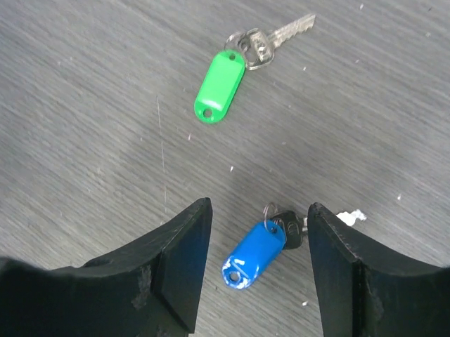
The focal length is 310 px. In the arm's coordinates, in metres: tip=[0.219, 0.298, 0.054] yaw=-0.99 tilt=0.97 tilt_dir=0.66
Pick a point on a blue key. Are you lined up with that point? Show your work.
Blue key: at (258, 249)
Spot straight below the gripper: (266, 207)
Error right in the picture: about -0.004 m
Error up in the picture: about -0.024 m
Picture right, in the arm's axes = (cos(yaw), sin(yaw)) = (cos(-0.99), sin(-0.99)) = (0.549, -0.836)
Picture up, in the arm's axes = (-sin(yaw), cos(yaw)) = (0.836, 0.549)
Move = error right * picture right + error up * picture up = -0.004 * (0.549, -0.836) + (-0.024) * (0.836, 0.549) = (-0.022, -0.010) m
Target = tip + move = (0.219, 0.298) + (-0.022, -0.010) = (0.197, 0.288) m
Length of the move = sqrt((-0.022)^2 + (-0.010)^2) = 0.024 m
Lined up (within 0.02 m)? 0.024 >= 0.02, so no
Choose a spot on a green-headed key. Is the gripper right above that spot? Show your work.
Green-headed key: at (225, 73)
Spot straight below the gripper: (266, 207)
Error right in the picture: about -0.026 m
Error up in the picture: about 0.085 m
Picture right, in the arm's axes = (cos(yaw), sin(yaw)) = (cos(-0.99), sin(-0.99)) = (0.549, -0.836)
Picture up, in the arm's axes = (-sin(yaw), cos(yaw)) = (0.836, 0.549)
Move = error right * picture right + error up * picture up = -0.026 * (0.549, -0.836) + 0.085 * (0.836, 0.549) = (0.057, 0.068) m
Target = tip + move = (0.219, 0.298) + (0.057, 0.068) = (0.276, 0.366) m
Length of the move = sqrt(0.057^2 + 0.068^2) = 0.089 m
Lined up (within 0.02 m)? 0.089 >= 0.02, so no
